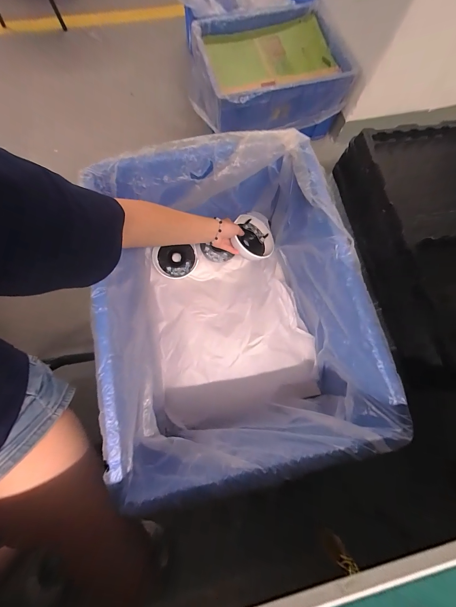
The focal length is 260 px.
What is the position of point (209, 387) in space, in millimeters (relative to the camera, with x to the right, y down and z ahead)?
(-50, 210, 682)

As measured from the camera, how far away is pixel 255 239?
25.10 inches

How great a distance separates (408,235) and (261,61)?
40.43 inches

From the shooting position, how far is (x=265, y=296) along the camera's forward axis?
626mm

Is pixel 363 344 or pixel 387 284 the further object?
pixel 387 284

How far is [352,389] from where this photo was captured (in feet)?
1.497

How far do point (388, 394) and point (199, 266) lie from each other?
498 millimetres

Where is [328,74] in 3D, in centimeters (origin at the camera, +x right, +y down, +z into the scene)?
(39.5, -91.0, 97.0)

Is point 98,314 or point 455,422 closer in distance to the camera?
point 98,314

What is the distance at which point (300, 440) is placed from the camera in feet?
1.310

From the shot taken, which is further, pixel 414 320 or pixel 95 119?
pixel 95 119

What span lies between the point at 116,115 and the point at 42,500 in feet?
5.773

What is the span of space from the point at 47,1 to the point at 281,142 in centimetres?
178.7

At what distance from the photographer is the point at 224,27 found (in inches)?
39.45

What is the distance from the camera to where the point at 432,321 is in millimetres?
501

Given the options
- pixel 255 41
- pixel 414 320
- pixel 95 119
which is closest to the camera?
pixel 414 320

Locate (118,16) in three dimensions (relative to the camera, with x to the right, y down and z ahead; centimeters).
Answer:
(-61.0, -159.4, 131.0)

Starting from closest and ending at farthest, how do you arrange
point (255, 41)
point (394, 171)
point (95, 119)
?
point (394, 171)
point (255, 41)
point (95, 119)

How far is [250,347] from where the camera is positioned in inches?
23.05

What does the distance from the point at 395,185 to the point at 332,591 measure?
0.645 meters

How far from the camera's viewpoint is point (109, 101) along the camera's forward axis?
4.560 ft

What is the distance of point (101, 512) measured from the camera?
1.434 feet

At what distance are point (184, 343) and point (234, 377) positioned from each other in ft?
0.459
